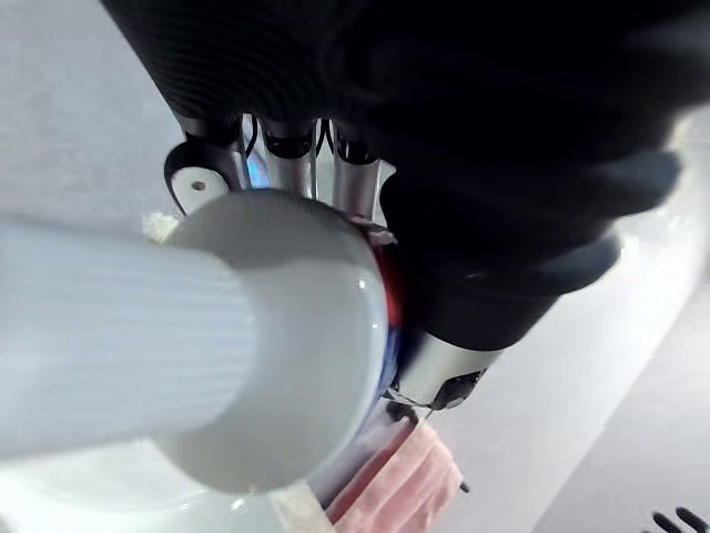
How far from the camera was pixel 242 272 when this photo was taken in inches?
2.38

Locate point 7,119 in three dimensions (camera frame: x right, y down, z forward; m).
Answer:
(-0.339, -0.149, 0.312)

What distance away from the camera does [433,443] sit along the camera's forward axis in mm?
700

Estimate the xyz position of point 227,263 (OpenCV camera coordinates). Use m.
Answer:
(-0.025, -0.002, 0.061)

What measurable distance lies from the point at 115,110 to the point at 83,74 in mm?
39

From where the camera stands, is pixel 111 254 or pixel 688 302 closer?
pixel 111 254

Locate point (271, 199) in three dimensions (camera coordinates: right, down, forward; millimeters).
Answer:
(-18, -15, 67)

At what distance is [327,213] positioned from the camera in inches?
2.66

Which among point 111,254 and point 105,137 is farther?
point 105,137

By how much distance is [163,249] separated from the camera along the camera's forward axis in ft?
0.166

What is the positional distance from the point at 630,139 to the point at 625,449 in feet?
4.479

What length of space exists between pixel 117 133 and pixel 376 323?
1.415 ft

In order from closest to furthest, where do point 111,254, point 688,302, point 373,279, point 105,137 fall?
1. point 111,254
2. point 373,279
3. point 105,137
4. point 688,302

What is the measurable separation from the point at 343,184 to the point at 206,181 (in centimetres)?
5.1

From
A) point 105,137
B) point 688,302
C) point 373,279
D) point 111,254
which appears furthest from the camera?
point 688,302

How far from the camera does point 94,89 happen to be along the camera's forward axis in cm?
34.4

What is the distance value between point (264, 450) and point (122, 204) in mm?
413

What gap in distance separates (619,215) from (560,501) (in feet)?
4.403

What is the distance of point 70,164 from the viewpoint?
343 millimetres

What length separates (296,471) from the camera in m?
0.065

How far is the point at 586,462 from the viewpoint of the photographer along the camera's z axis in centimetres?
105.9

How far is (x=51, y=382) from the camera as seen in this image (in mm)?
39
